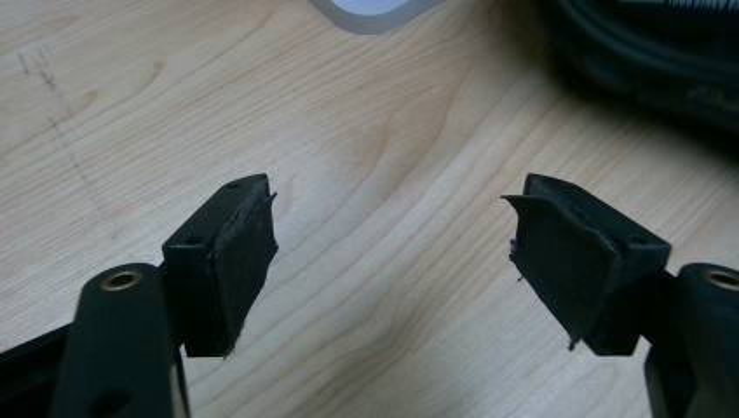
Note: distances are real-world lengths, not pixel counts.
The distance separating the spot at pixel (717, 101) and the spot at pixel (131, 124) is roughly 25.2 centimetres.
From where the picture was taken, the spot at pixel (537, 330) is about 13.8 centimetres away.
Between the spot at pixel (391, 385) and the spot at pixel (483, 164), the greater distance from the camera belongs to the spot at pixel (483, 164).
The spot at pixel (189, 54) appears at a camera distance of 19.1 centimetres.
